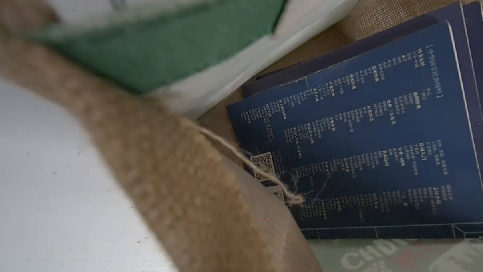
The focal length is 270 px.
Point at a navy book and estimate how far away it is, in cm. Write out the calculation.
Pixel: (360, 133)
Opposite edges: (338, 63), (373, 238)
Apparent size = sqrt((373 - 338)^2 + (238 - 63)^2) = 178 px
Real size: about 11.5 cm
Depth = focal length * real size / apparent size = 270 * 11.5 / 178 = 17.4 cm
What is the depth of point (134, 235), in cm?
24.9
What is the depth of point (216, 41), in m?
0.065
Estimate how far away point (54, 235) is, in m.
0.229
